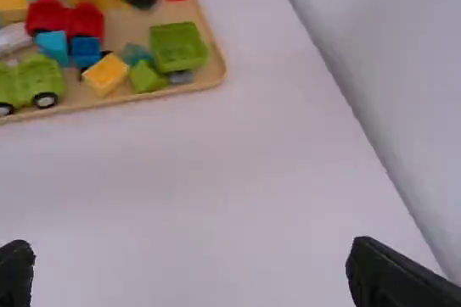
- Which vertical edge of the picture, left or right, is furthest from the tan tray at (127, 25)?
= right
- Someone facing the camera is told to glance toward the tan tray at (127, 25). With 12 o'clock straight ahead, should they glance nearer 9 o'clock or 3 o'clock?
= 3 o'clock
